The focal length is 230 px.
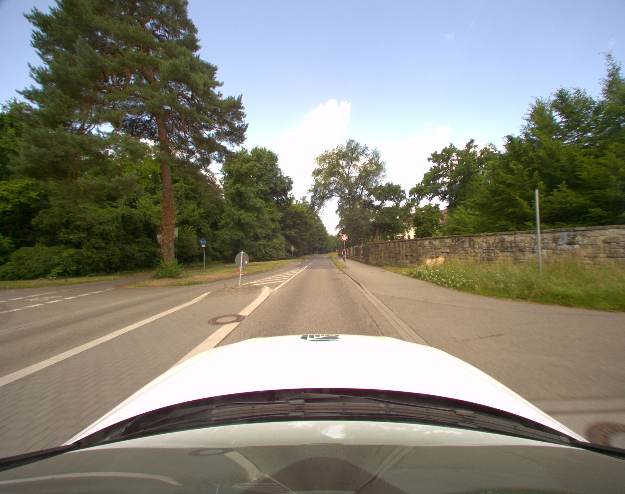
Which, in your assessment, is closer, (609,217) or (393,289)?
(393,289)

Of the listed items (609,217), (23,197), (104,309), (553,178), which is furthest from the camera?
(23,197)

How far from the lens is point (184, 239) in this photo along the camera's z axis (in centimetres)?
2822

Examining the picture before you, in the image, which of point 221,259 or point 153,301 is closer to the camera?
point 153,301

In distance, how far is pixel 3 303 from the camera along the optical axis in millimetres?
8541

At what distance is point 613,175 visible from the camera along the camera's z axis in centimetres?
832

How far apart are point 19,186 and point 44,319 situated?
18.0 metres

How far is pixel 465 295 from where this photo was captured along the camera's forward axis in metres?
6.66

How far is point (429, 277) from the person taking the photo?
9681 millimetres

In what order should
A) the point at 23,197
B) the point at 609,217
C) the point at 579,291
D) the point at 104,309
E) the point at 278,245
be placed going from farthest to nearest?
1. the point at 278,245
2. the point at 23,197
3. the point at 609,217
4. the point at 104,309
5. the point at 579,291

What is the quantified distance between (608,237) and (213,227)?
44.6 meters

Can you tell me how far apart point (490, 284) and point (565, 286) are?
152 centimetres

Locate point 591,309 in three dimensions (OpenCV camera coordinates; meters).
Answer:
(5.62, 1.28, 4.78)

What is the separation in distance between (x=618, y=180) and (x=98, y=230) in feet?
103

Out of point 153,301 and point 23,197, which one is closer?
point 153,301

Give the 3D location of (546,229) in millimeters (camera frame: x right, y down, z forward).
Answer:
(9386, -625, 9546)

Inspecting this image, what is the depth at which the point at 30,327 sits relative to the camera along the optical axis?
5566mm

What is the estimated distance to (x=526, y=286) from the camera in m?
6.18

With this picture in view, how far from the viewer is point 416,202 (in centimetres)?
5176

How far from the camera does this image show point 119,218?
21.7m

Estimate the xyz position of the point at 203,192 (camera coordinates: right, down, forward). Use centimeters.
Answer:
(-662, -302, 1359)

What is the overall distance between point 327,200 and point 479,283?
1702 inches

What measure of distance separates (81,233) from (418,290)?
2704cm
